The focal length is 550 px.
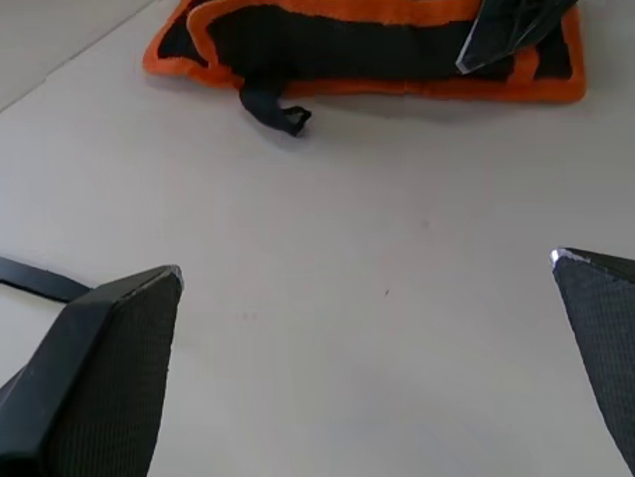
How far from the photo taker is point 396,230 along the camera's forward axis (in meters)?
0.200

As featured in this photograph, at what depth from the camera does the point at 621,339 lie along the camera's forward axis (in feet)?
0.263

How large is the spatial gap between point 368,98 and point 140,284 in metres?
0.185

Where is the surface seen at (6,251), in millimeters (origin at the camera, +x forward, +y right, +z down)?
(210, -120, 5)

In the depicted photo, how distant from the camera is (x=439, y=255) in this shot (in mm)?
191

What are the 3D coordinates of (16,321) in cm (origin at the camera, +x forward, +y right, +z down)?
(18.9, -10.4, 2.9)

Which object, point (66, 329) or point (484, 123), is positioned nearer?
point (66, 329)

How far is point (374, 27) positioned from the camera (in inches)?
8.56

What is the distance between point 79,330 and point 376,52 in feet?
0.610

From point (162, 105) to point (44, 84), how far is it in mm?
73

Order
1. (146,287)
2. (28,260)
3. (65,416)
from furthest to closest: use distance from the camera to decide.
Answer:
1. (28,260)
2. (146,287)
3. (65,416)

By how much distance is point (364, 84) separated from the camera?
24.6 cm

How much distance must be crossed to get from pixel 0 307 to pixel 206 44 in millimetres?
134

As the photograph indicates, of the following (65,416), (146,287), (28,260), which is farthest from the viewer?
(28,260)

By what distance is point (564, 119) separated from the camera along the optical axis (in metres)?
0.228

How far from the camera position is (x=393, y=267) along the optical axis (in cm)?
19.0

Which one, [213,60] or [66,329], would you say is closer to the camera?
[66,329]

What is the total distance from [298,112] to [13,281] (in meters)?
0.129

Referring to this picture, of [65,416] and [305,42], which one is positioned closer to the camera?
[65,416]

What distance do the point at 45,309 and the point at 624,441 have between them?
17.9cm

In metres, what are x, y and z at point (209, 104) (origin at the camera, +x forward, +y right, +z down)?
(0.255, -0.051, -0.063)

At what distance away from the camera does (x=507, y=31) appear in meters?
0.204

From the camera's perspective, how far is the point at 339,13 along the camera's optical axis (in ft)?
0.712
